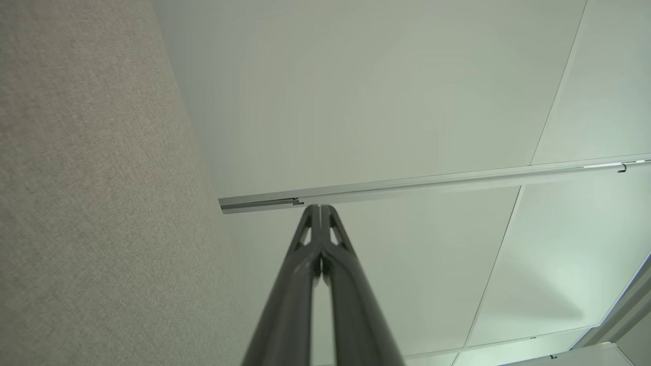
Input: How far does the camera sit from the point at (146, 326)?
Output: Close to 21.3cm.
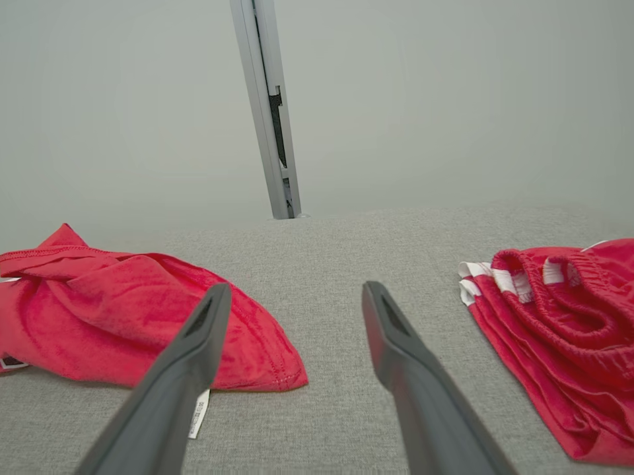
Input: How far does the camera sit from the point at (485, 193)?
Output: Close to 71.2cm.
